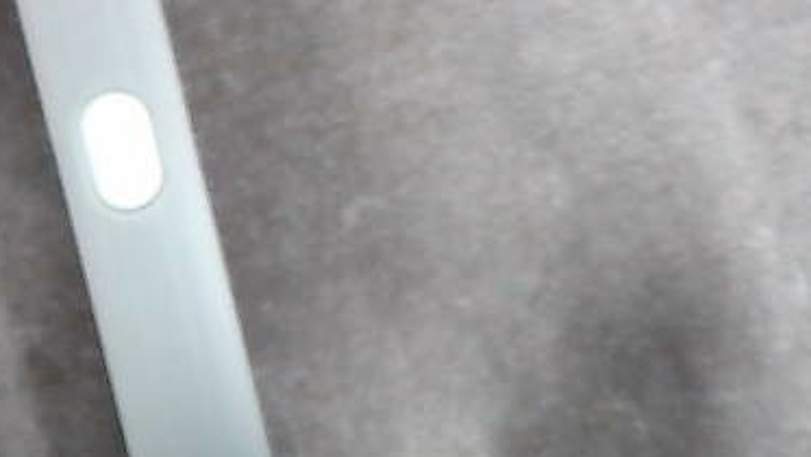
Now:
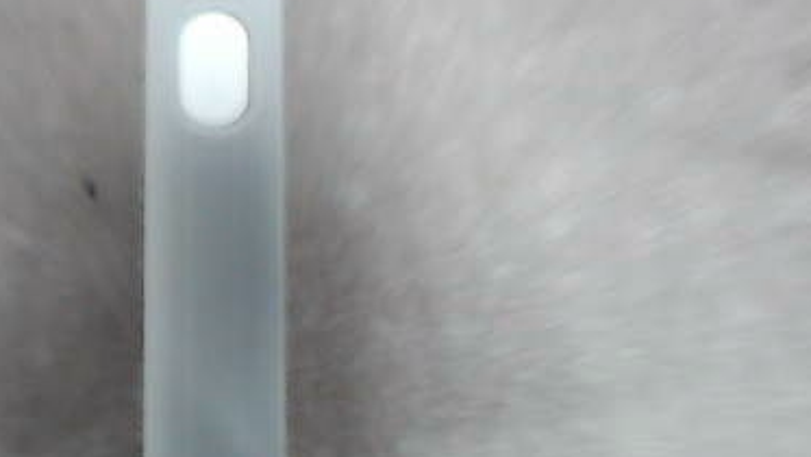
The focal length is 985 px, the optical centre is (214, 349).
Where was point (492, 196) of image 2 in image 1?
[764, 146]
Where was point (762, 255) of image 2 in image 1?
out of view
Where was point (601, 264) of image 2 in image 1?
out of view
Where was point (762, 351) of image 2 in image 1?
out of view
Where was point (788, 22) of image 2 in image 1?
out of view
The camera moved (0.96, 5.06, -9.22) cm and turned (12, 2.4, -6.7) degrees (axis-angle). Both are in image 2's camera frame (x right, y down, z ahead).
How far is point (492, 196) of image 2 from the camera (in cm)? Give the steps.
Match in image 1: (764, 146)
Lens distortion: small
Without the rotation = (764, 146) rotated by (-12, -2.4, 6.7) degrees = (711, 417)
Parallax in y = 417 - 196 = 221 px
Pixels from centre = 417 - 349 = 68 px
Depth = (focal length * move down - pixels from centre * move ahead) / parallax = (985 * 5.06 - 68 * (-9.22)) / 221 = (4984.1 - (-626.96)) / 221 = 5611.06 / 221 = 25.4 cm
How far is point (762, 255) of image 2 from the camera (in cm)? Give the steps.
Match in image 1: out of view, so can't triangulate
Depth ≈ 25.5 cm
